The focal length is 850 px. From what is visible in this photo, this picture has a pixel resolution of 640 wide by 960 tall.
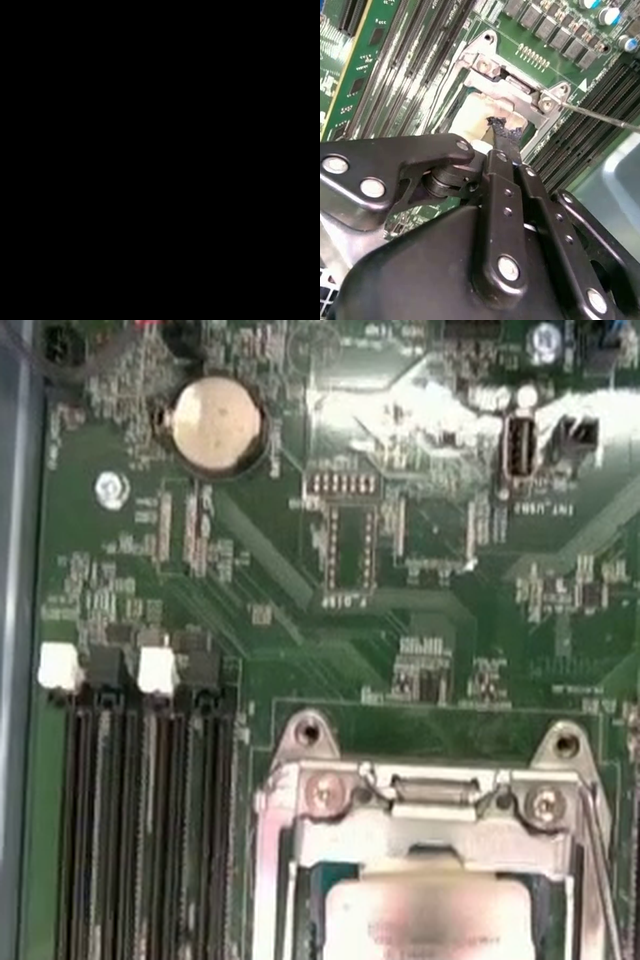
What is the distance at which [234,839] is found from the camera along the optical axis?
0.605 ft

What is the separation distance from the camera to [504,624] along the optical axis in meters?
0.18

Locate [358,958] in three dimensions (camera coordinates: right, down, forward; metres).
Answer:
(0.008, 0.066, 0.173)

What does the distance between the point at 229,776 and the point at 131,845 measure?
26 mm

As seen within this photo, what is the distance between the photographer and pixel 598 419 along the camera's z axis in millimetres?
177

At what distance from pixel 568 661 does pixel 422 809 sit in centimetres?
4.5

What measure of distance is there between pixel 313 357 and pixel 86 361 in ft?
0.17

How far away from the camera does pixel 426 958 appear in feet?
0.56

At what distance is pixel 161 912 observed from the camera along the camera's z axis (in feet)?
0.61

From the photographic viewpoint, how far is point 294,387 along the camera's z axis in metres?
0.19

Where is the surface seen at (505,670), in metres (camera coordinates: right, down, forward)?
(0.040, 0.007, 0.182)

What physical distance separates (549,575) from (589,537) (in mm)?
12

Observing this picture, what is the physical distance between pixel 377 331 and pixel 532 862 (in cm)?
12.0

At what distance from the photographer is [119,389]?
7.68 inches

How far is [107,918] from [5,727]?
4.7 centimetres

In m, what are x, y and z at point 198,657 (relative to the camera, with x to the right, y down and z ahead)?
(-0.024, 0.003, 0.171)

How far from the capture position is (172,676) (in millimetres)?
172

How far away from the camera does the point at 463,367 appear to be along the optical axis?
18.7cm
